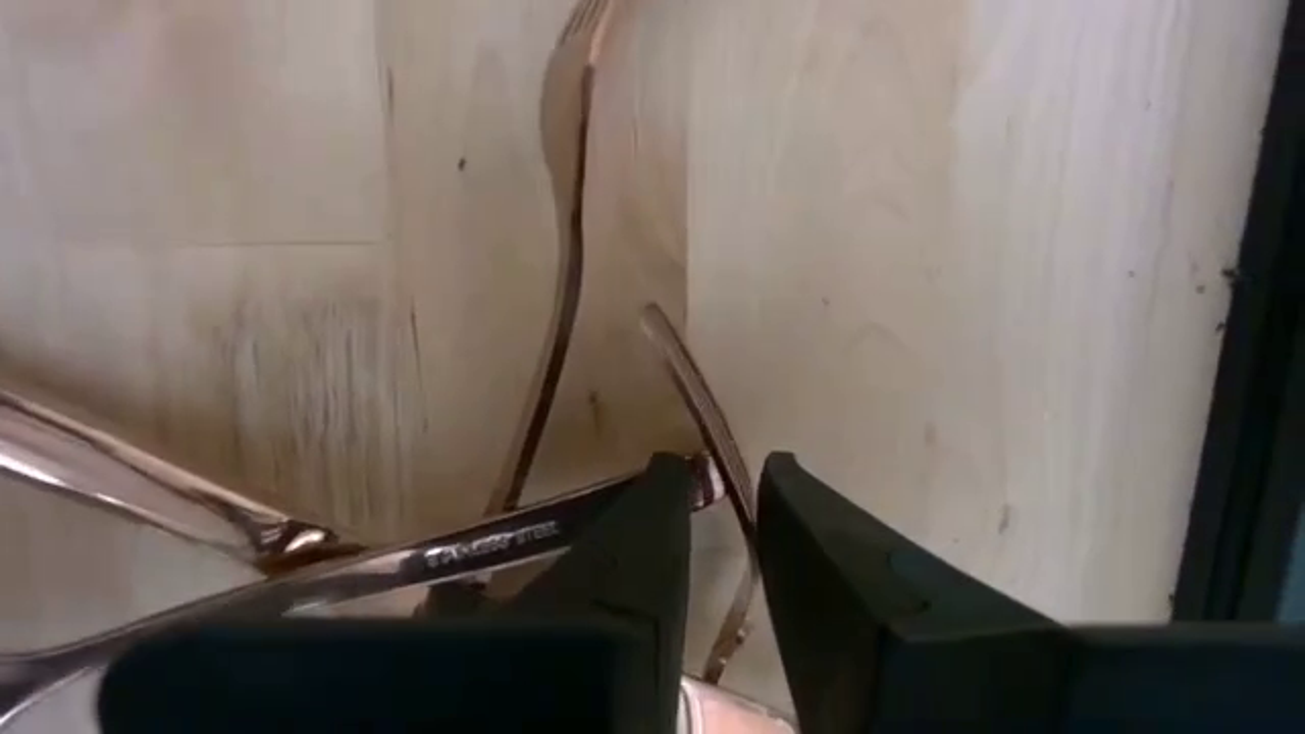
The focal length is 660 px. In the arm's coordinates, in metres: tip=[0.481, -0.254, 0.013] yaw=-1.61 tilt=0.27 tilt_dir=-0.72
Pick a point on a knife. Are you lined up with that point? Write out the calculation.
Knife: at (459, 551)
Going straight down, the gripper lands at: (707, 469)
Gap right in the image ≈ -0.043 m
Gap up in the image ≈ -0.010 m
Image right, in the arm's axes = (cos(yaw), sin(yaw)) = (cos(-1.61), sin(-1.61)) = (-0.039, -0.999)
Image up, in the arm's axes = (-sin(yaw), cos(yaw)) = (0.999, -0.039)
Move = gap right × image right + gap up × image up = -0.043 × (-0.039, -0.999) + (-0.010) × (0.999, -0.039) = (-0.008, 0.043) m
Goal = tip + move = (0.481, -0.254) + (-0.008, 0.043) = (0.473, -0.211) m
Distance to move = √((-0.008)² + 0.043²) = 0.044 m
Lined up (within 0.02 m)? 0.044 ≥ 0.02, so no
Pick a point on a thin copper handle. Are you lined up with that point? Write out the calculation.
Thin copper handle: at (706, 406)
Going straight down, the gripper lands at: (707, 469)
Gap right in the image ≈ 0.001 m
Gap up in the image ≈ 0.011 m
Image right, in the arm's axes = (cos(yaw), sin(yaw)) = (cos(-1.61), sin(-1.61)) = (-0.039, -0.999)
Image up, in the arm's axes = (-sin(yaw), cos(yaw)) = (0.999, -0.039)
Move = gap right × image right + gap up × image up = 0.001 × (-0.039, -0.999) + 0.011 × (0.999, -0.039) = (0.011, -0.001) m
Goal = tip + move = (0.481, -0.254) + (0.011, -0.001) = (0.492, -0.255) m
Distance to move = √(0.011² + (-0.001)²) = 0.011 m
Lined up (within 0.02 m)? 0.011 < 0.02, so yes
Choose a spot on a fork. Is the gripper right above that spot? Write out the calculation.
Fork: at (571, 261)
Going straight down, the gripper lands at: (707, 469)
Gap right in the image ≈ -0.023 m
Gap up in the image ≈ 0.036 m
Image right, in the arm's axes = (cos(yaw), sin(yaw)) = (cos(-1.61), sin(-1.61)) = (-0.039, -0.999)
Image up, in the arm's axes = (-sin(yaw), cos(yaw)) = (0.999, -0.039)
Move = gap right × image right + gap up × image up = -0.023 × (-0.039, -0.999) + 0.036 × (0.999, -0.039) = (0.037, 0.022) m
Goal = tip + move = (0.481, -0.254) + (0.037, 0.022) = (0.518, -0.232) m
Distance to move = √(0.037² + 0.022²) = 0.043 m
Lined up (within 0.02 m)? 0.043 ≥ 0.02, so no
